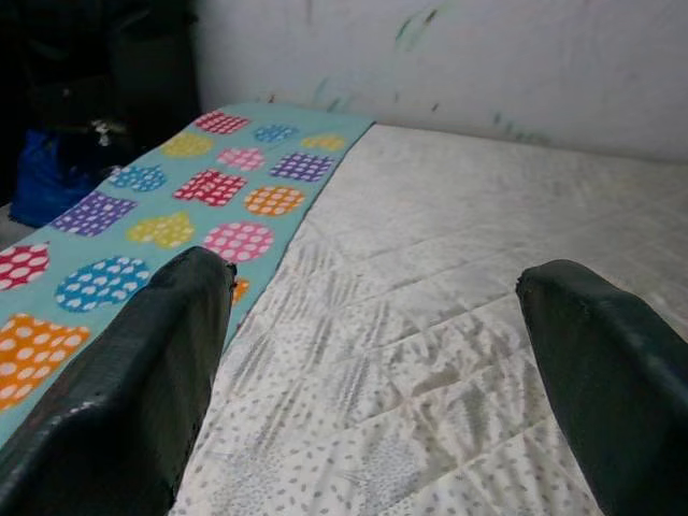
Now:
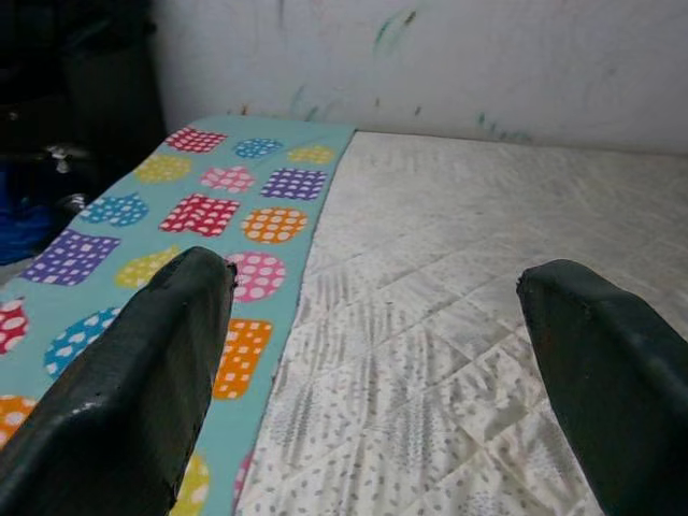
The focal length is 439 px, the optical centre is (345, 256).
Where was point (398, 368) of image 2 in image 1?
[351, 329]
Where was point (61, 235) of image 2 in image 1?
[89, 195]
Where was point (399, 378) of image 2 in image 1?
[349, 338]
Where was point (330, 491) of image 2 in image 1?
[262, 418]
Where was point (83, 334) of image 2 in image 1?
[90, 275]
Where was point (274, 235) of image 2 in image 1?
[271, 210]
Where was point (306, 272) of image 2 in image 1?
[292, 243]
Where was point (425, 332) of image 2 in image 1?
[384, 303]
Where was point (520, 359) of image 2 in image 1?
[467, 334]
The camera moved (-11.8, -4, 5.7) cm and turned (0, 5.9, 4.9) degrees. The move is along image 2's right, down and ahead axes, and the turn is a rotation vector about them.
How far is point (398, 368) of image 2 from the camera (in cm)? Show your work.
Same point in image 1: (351, 329)
Lens distortion: small
Corrected for the turn = (351, 329) rotated by (0, -5.9, -4.9) degrees = (312, 330)
Parallax in x = 312 − 398 = -86 px
Pixels from centre = 312 − 345 = -33 px
Depth = (focal length × move right − pixels from centre × move ahead) ÷ parallax = (439 × (-11.8) − (-33) × 5.7) ÷ (-86) = (-5180.2 − (-188.1)) ÷ (-86) = -4992.1 ÷ (-86) = 58.0 cm
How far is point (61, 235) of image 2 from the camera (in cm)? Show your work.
Same point in image 1: (89, 195)
Lens distortion: small
Corrected for the turn = (89, 195) rotated by (0, -5.9, -4.9) degrees = (20, 216)
Parallax in x = 20 − 61 = -41 px
Pixels from centre = 20 − 345 = -325 px
Depth = (focal length × move right − pixels from centre × move ahead) ÷ parallax = (439 × (-11.8) − (-325) × 5.7) ÷ (-41) = (-5180.2 − (-1852.5)) ÷ (-41) = -3327.7 ÷ (-41) = 81.2 cm
